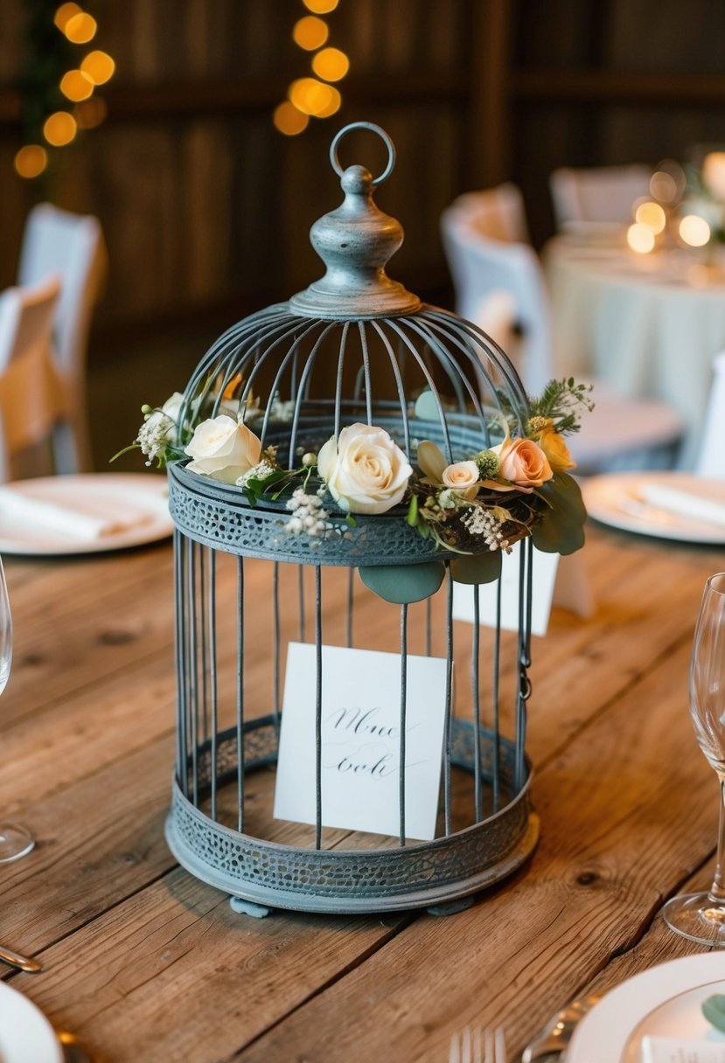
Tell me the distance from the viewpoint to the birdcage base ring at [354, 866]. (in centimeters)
111.2cm, roughly.
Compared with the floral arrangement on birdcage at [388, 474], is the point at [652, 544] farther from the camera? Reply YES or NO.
YES.
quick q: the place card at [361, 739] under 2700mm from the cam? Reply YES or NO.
YES.
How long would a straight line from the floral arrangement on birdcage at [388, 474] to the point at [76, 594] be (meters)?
Close to 0.603m.
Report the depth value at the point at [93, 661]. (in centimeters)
146.5cm or so.
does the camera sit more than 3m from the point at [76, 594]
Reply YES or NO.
NO.
